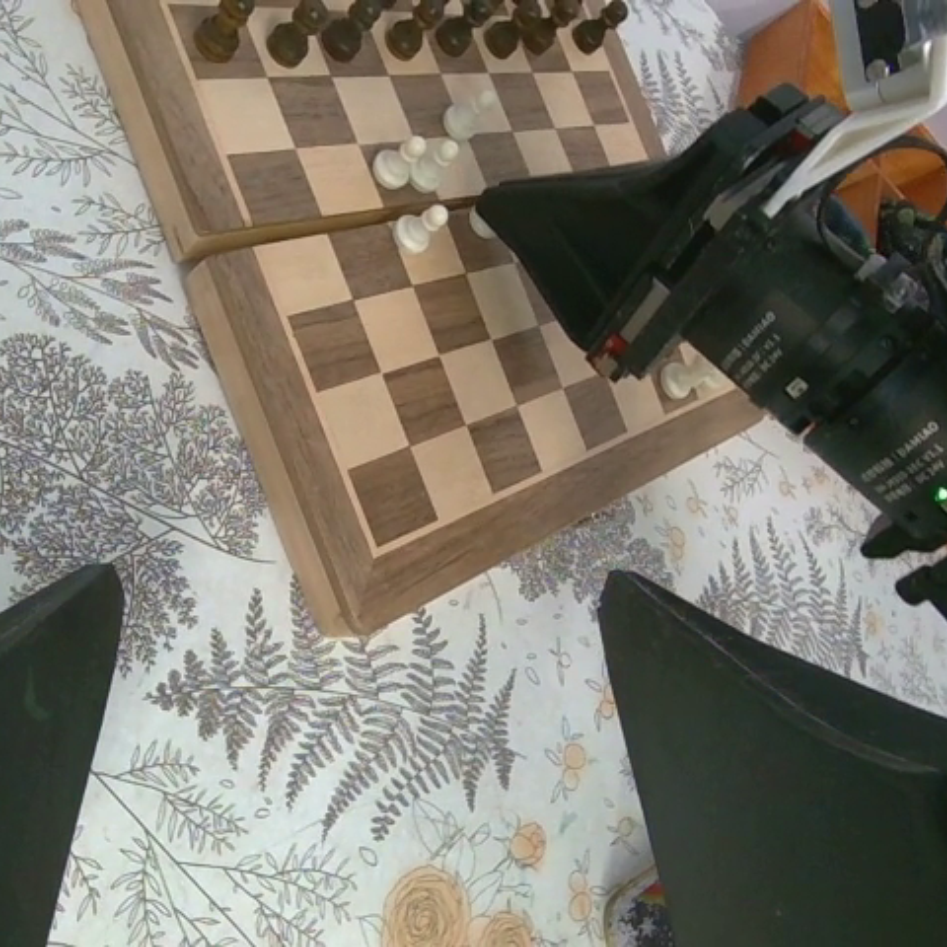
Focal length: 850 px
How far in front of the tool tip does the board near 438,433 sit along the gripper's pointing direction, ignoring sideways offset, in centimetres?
Around 15 centimetres to go.
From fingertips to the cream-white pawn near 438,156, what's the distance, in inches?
That's about 10 inches.
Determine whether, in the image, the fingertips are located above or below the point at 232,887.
The fingertips appear above the point at 232,887 in the image.
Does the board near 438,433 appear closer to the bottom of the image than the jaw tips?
No.
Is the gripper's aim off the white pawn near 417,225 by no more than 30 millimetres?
No
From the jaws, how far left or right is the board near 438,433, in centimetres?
For the board near 438,433: 3 centimetres to the right.
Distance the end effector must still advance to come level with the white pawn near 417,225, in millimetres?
The white pawn near 417,225: 216 millimetres.
